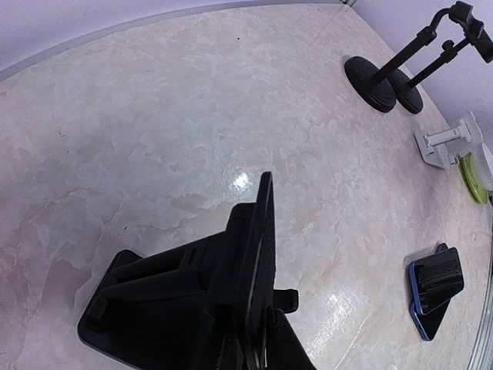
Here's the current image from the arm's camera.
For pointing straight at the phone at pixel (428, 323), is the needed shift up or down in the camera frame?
down
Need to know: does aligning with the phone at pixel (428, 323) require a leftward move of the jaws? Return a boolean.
false
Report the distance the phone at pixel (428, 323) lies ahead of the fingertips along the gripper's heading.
approximately 9.3 cm
